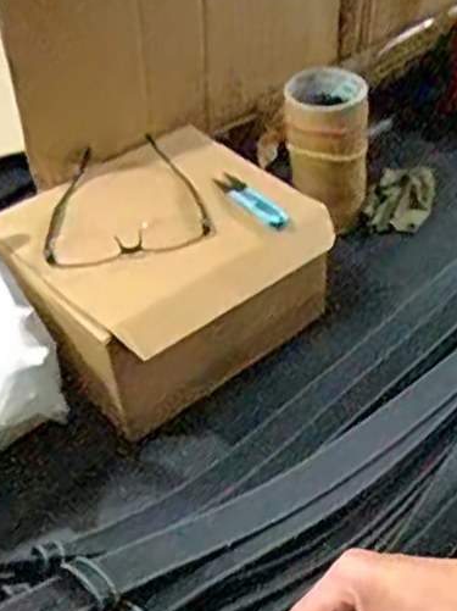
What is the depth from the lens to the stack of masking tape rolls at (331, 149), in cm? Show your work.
Edge pixels: (337, 66), (337, 233)
True size across the line of sight ≈ 17.2 cm
Size in pixels = 233 - 66 = 167 px
Focal length ≈ 790 px
Depth = focal length × true size / size in pixels = 790 × 17.2 / 167 = 81.4 cm
